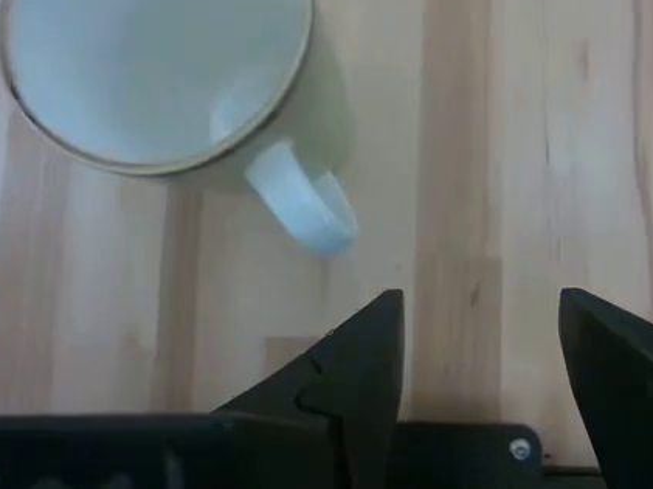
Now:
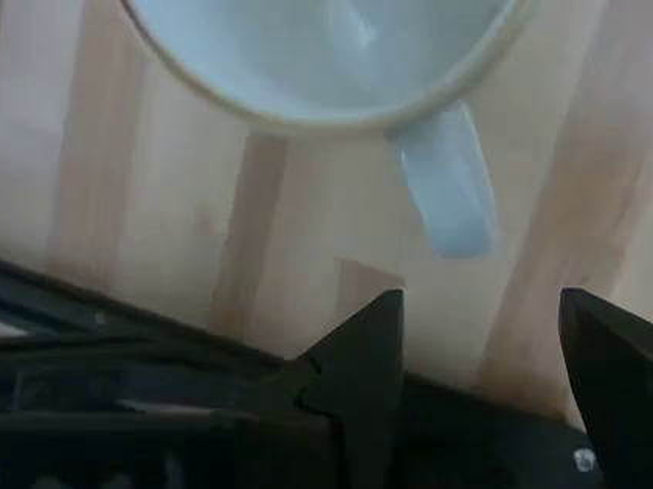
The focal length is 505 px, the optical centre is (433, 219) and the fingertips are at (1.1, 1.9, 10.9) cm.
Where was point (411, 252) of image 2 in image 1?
[325, 313]
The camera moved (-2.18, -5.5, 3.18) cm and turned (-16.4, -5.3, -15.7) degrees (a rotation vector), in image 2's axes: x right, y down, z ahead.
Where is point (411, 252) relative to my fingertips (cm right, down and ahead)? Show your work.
In image 1: (325, 313)
Lens distortion: small
Without the rotation = (325, 313) rotated by (16.4, 5.3, 15.7) degrees = (372, 143)
Disparity in y = 143 − 252 = -109 px
Pixels from centre = 143 − 219 = -76 px
Depth = (focal length × move down − pixels from centre × move ahead) / disparity = (505 × (-5.5) − (-76) × 3.18) / (-109) = (-2777.5 − (-241.68)) / (-109) = -2535.82 / (-109) = 23.3 cm
Right of the camera = (x − centre x) × depth / focal length = (411 − 433) × 23.3 / 505 = -1.0 cm
Down from the camera = (y − centre y) × depth / focal length = (252 − 219) × 23.3 / 505 = 1.5 cm
Offset = (right, down, depth) − fingertips = (-1.0, 1.5, 23.3) − (1.1, 1.9, 10.9) = (-2.1, -0.4, 12.4) cm
Between the fingers? no
